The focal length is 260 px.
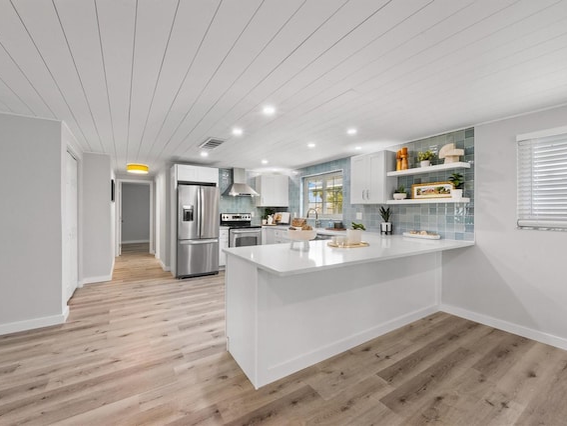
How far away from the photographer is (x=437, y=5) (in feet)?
4.15

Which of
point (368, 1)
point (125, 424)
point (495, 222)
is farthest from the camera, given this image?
point (495, 222)

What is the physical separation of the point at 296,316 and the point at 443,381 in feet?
3.93

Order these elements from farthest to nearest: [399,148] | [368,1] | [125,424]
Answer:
[399,148]
[125,424]
[368,1]

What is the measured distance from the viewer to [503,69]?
6.05 feet

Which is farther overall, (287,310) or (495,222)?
(495,222)

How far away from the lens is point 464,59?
1.73 meters

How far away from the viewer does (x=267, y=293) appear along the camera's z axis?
1.91 metres

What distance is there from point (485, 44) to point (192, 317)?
3.57 m

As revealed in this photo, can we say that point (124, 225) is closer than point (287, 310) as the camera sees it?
No

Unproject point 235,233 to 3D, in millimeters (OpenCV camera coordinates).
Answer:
(-1055, 448, 5624)

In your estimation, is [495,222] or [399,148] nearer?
[495,222]

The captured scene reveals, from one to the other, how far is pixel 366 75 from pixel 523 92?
1442 mm

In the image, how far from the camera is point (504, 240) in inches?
112

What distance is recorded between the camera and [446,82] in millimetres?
2032

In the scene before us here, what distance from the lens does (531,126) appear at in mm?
2631

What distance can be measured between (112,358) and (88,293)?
235 centimetres

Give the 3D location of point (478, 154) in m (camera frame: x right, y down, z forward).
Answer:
(2.25, -0.67, 3.01)

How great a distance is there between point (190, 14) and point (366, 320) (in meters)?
2.76

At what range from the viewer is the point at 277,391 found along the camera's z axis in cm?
183

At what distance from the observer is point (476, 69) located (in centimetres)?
185

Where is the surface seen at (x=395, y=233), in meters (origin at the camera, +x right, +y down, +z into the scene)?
(1.69, 0.31, 3.93)

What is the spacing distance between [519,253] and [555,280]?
35cm
